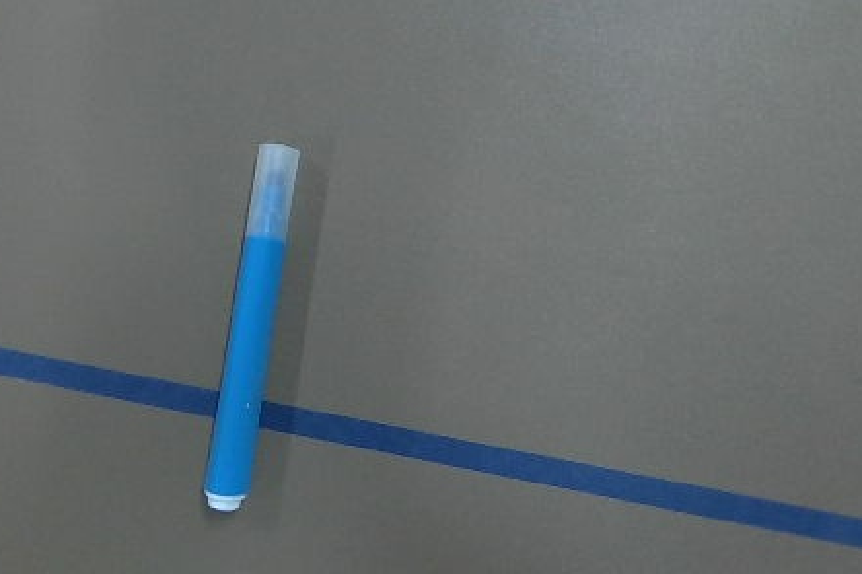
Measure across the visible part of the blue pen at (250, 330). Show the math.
True size: about 13.3 cm
Edges: (223, 511), (278, 145)
Size in the image = sqrt((278 - 223)^2 + (511 - 145)^2) = 370 px
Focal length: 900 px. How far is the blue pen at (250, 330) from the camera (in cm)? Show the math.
Distance from the camera = focal length * true size / size in the image = 900 * 13.3 / 370 = 32.4 cm
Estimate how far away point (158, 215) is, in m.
0.347
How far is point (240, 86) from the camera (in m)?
0.351
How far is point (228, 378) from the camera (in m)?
0.326
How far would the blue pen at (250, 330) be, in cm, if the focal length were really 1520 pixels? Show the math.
Distance from the camera = focal length * true size / size in the image = 1520 * 13.3 / 370 = 54.6 cm
